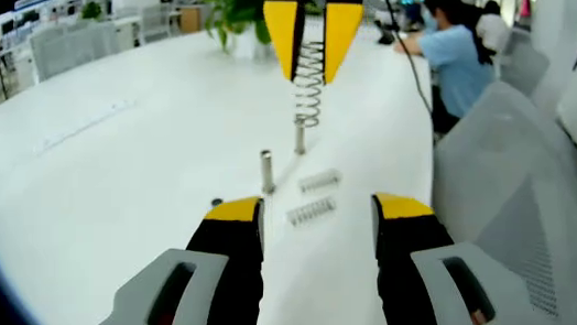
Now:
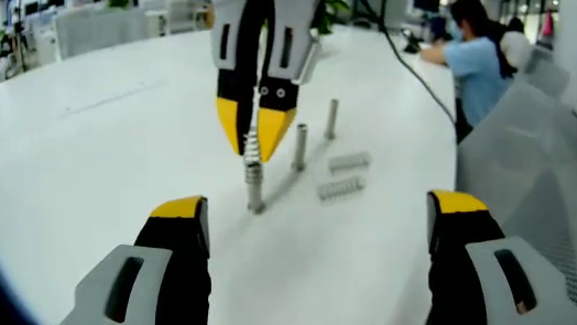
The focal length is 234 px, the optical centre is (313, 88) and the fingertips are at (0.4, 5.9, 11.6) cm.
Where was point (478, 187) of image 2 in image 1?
[453, 198]
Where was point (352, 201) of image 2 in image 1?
[323, 224]
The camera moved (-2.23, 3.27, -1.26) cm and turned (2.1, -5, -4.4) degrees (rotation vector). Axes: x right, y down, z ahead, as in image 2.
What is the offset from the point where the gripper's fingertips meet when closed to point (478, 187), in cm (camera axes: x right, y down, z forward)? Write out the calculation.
Match in image 1: (453, 198)
Lens distortion: noticeable, but triangulation still works here
Corrected for the turn = (453, 198) rotated by (-2.1, 5, 4.4) degrees = (475, 228)
Parallax in y = 228 - 187 = 41 px
Pixels from centre = 228 - 88 = 140 px
Depth = (focal length × move down - pixels from centre × move ahead) / parallax = (234 × 3.27 - 140 × (-1.26)) / 41 = (765.18 - (-176.4)) / 41 = 941.58 / 41 = 23.0 cm
Right of the camera ≈ 21.7 cm
Down from the camera ≈ 13.0 cm
Offset = (right, down, depth) - fingertips = (21.7, 13.0, 23.0) - (0.4, 5.9, 11.6) = (21.3, 7.1, 11.4) cm
Would closing now pinch that exact spot? no
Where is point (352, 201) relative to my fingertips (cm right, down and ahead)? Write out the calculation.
Match in image 1: (323, 224)
Lens distortion: too large to triangulate
Estimated depth ≈ 22.3 cm
Right of the camera ≈ 4.1 cm
Down from the camera ≈ 11.9 cm
Offset = (right, down, depth) - fingertips = (4.1, 11.9, 22.3) - (0.4, 5.9, 11.6) = (3.7, 6.0, 10.7) cm
Would closing now pinch that exact spot? no
